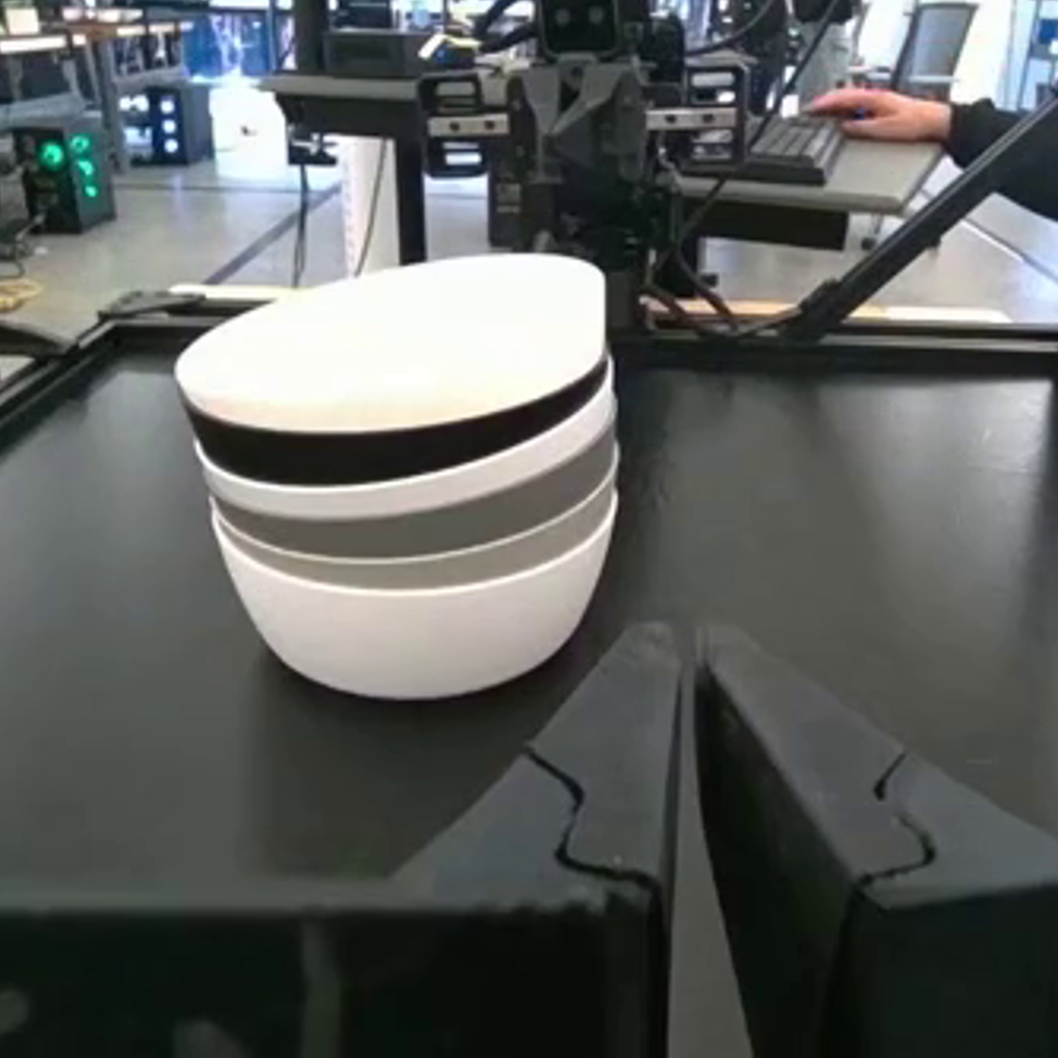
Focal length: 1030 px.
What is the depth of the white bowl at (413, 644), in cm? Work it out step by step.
Actual span ≈ 13.0 cm
Edge pixels: (247, 611), (591, 591)
Apparent span = √((591 - 247)² + (611 - 591)²) = 345 px
Depth = focal length · actual span / apparent span = 1030 · 13.0 / 345 = 38.8 cm
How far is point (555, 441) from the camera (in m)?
0.357
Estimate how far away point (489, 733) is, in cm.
37.9
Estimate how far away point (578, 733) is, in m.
0.078
